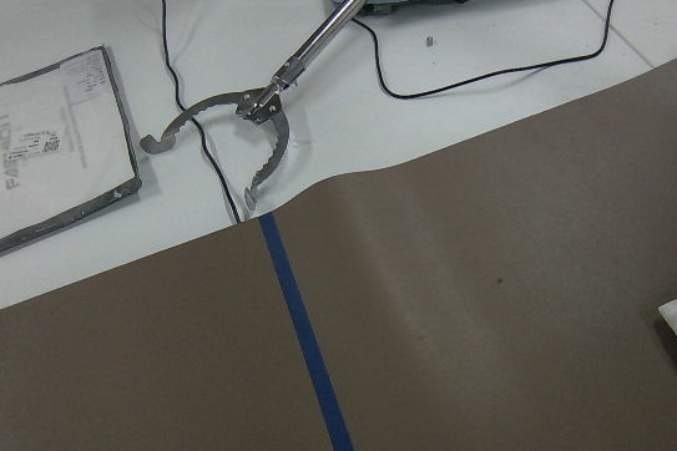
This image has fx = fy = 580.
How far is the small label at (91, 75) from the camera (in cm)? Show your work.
True span ≈ 4.9 cm
Opposite edges: (65, 83), (106, 71)
Span in pixels = √((106 - 65)² + (83 - 71)²) = 43 px
Distance = focal length · true span / span in pixels = 580 · 4.9 / 43 = 66.1 cm
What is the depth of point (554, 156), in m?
0.398
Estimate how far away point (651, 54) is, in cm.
59.8
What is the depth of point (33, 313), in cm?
37.4
